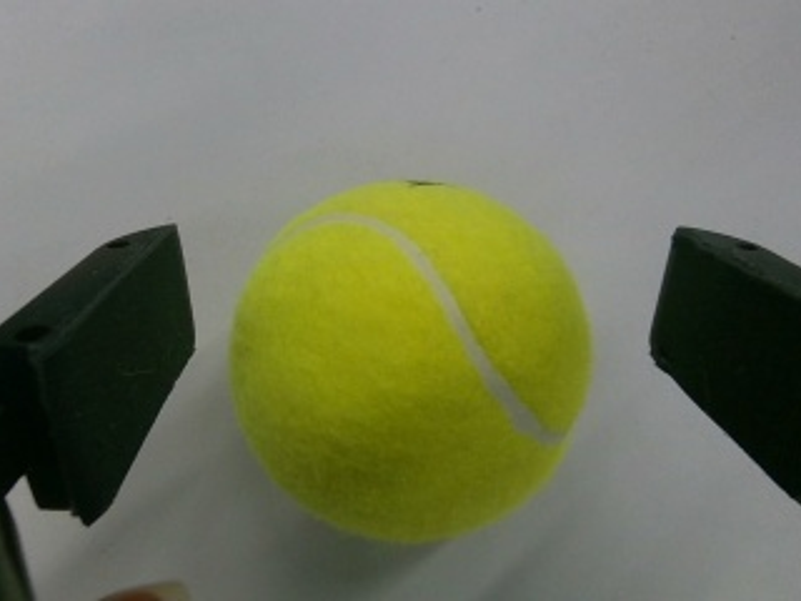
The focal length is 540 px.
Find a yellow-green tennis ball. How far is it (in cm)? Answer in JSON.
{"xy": [411, 349], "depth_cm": 7.3}
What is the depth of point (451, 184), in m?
0.15
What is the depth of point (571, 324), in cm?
8.4
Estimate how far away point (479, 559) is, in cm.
12.5
